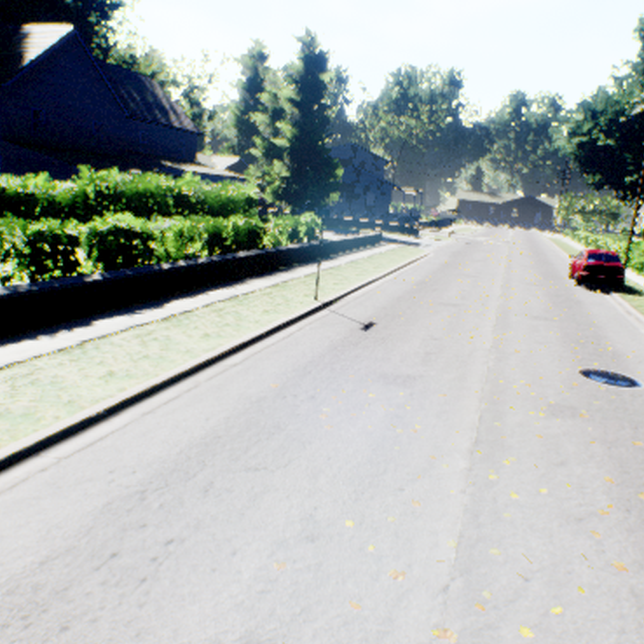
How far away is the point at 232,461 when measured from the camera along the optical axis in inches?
243

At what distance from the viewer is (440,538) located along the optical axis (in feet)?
16.6

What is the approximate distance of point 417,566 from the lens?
464 centimetres

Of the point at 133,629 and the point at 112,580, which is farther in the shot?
the point at 112,580

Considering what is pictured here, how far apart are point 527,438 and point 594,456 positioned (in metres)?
0.83

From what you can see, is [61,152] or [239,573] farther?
[61,152]

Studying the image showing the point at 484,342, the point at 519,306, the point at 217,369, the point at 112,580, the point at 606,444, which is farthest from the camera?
the point at 519,306

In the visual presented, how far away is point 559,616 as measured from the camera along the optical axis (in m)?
4.17

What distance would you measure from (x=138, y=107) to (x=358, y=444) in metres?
43.2

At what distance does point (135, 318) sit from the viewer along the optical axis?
37.6 ft

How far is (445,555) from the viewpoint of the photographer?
4.80 metres

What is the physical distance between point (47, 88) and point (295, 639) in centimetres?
3819

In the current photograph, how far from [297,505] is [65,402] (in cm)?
347

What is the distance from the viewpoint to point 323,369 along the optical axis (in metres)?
9.61

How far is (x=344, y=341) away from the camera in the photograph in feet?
37.9

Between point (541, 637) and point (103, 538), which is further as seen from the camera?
point (103, 538)

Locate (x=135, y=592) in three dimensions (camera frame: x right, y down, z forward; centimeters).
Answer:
(-134, 196, 416)

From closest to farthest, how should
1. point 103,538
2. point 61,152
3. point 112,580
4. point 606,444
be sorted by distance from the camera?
1. point 112,580
2. point 103,538
3. point 606,444
4. point 61,152

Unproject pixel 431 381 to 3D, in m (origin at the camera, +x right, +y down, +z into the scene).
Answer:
(1.89, 1.01, 9.43)

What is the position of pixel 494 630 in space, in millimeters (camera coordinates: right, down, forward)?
(1253, 2225, 3993)

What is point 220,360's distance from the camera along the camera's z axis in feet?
31.7

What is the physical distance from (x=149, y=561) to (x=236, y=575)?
0.71 metres

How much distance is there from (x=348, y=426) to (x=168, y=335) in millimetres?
4552
